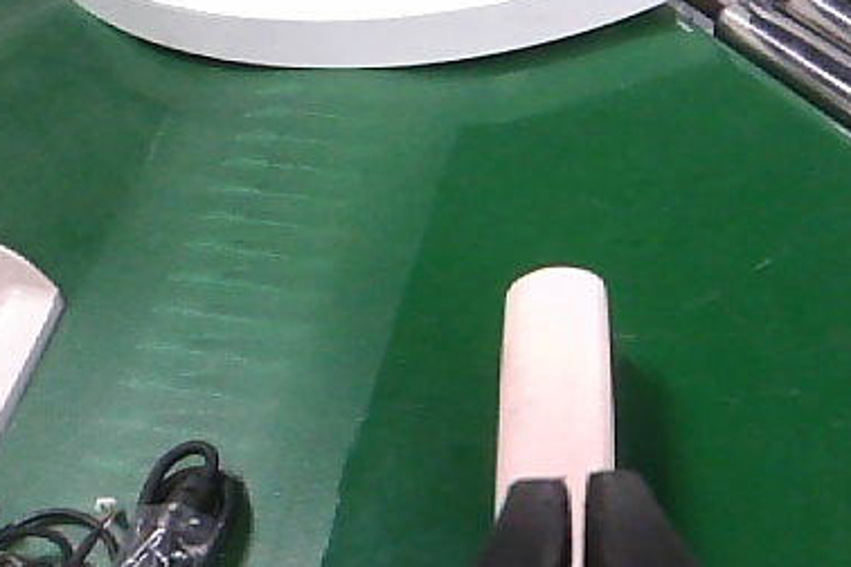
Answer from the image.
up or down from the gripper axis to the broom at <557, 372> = down
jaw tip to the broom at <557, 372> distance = 0.257m
